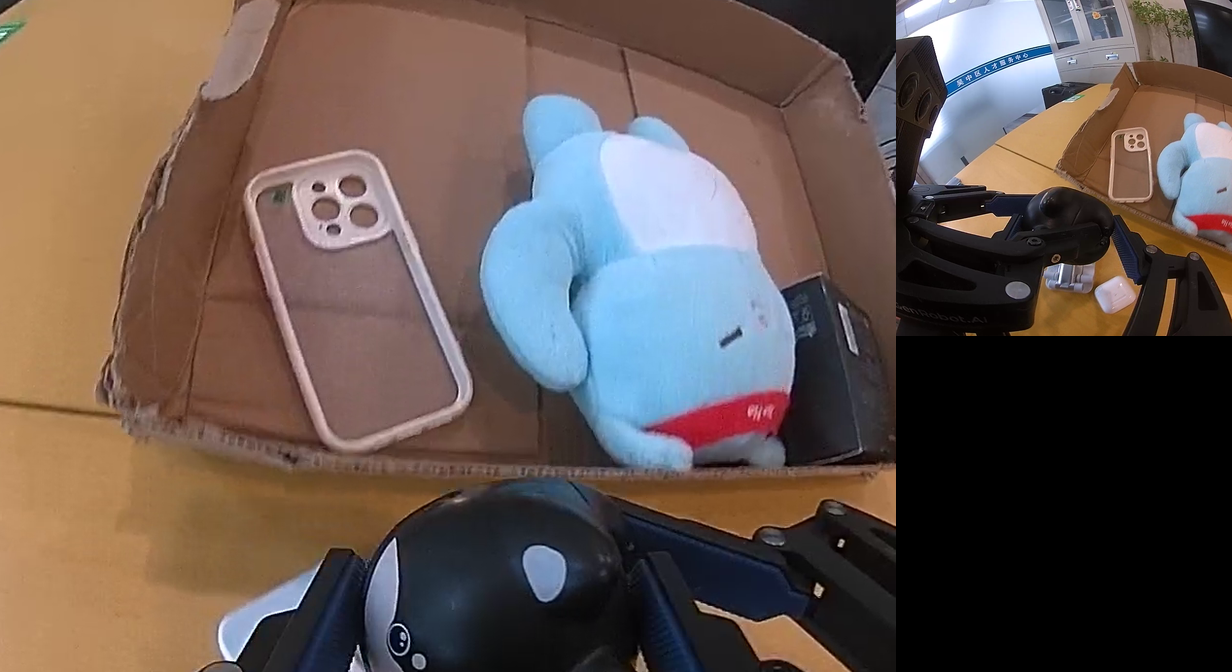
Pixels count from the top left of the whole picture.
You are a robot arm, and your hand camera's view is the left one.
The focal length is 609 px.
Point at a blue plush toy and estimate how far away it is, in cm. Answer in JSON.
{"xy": [647, 296], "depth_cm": 24.8}
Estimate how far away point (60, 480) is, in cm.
22.4
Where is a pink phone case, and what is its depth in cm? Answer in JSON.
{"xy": [356, 296], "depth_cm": 28.7}
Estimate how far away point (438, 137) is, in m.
0.333
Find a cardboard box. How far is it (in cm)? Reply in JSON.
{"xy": [229, 72], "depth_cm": 22.8}
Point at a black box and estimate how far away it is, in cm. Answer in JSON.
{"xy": [841, 373], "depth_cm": 27.9}
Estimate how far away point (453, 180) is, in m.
0.327
